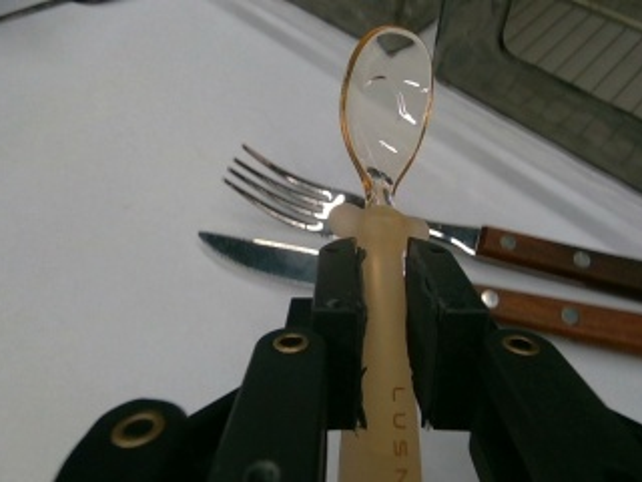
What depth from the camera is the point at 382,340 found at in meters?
0.09

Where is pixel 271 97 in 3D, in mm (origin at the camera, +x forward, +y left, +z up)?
(227, 25, 75)

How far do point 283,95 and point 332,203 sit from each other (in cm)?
7.4

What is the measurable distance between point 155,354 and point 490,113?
0.18 metres

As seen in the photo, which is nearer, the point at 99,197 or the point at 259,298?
the point at 259,298

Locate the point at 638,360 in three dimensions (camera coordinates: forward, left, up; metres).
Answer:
(0.146, -0.110, -0.041)

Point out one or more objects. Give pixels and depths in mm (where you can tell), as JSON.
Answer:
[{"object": "fork", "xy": [313, 201], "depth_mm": 191}, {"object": "clear plastic spoon", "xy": [388, 111]}]

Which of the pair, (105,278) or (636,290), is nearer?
(636,290)

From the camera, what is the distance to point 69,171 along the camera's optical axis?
0.707ft

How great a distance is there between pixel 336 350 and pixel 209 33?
244 millimetres

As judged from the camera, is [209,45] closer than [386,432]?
No

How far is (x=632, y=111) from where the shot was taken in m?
0.16

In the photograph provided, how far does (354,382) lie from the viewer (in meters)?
0.07

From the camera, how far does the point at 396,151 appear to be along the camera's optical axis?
102 mm

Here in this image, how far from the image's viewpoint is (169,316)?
17.1 cm

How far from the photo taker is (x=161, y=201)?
200mm

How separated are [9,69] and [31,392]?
0.20 m

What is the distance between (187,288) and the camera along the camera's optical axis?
6.96 inches
